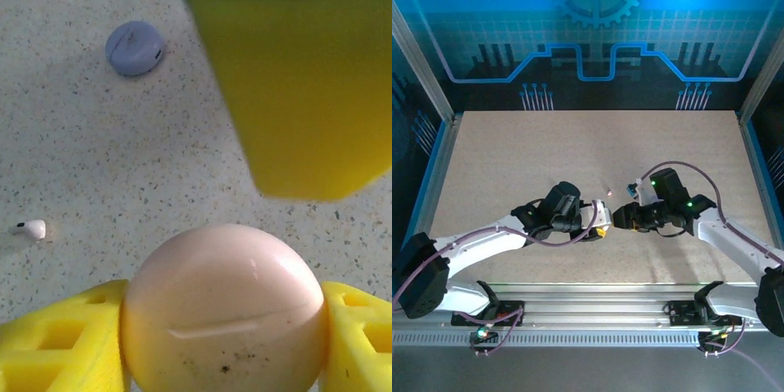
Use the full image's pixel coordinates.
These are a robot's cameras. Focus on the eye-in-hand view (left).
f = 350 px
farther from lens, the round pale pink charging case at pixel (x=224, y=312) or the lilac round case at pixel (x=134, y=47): the lilac round case
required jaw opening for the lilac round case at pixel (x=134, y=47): 4.8 centimetres
